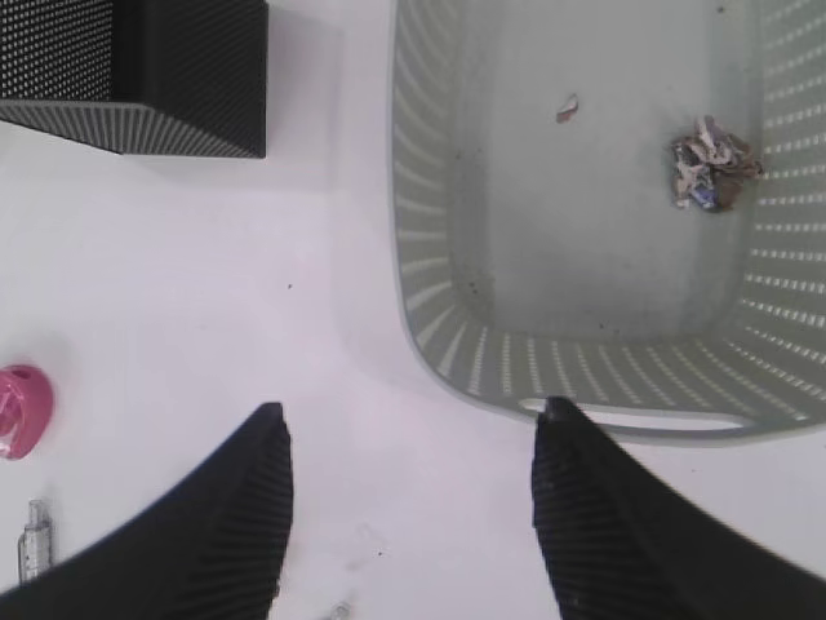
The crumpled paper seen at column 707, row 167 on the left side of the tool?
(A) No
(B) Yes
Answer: A
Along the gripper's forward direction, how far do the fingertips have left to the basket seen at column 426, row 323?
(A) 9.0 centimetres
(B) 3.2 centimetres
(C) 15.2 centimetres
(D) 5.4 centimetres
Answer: A
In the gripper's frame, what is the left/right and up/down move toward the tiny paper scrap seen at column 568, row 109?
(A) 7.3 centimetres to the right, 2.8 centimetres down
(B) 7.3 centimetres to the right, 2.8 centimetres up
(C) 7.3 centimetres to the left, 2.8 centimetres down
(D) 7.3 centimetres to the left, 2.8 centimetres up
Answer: B
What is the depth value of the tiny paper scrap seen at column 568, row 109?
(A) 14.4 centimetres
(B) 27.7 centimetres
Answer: B
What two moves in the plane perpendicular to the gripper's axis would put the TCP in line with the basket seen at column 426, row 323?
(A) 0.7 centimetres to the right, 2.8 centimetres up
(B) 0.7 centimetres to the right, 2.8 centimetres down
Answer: B
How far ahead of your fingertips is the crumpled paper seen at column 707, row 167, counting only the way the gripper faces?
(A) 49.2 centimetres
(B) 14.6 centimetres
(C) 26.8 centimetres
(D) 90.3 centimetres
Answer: B
